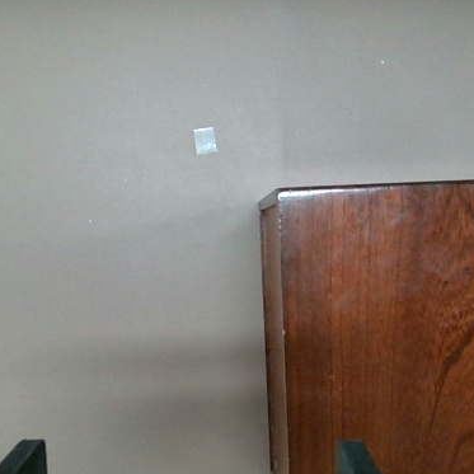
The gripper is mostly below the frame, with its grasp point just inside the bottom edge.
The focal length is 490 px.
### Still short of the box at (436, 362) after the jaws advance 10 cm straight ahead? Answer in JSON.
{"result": true}

